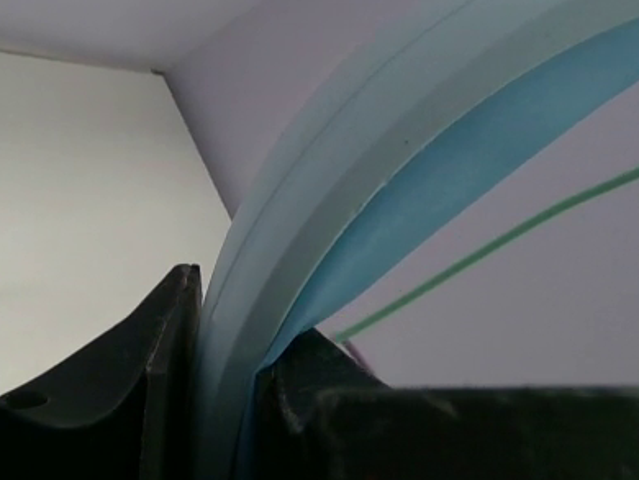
Depth to the point at (x=156, y=428), please. Give it in centimeters. Answer in JSON.
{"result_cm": 7.4}

The point at (x=58, y=349) or the point at (x=638, y=102), which one's closer? Answer in JSON.
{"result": "point at (x=58, y=349)"}

I'd like the distance from the camera to the point at (x=22, y=99). Give it in centimeters. Answer in JSON.
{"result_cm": 67.5}

Can you tell how far the point at (x=184, y=92) is from the camera, in centimeters? Answer in JSON.
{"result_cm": 96.3}

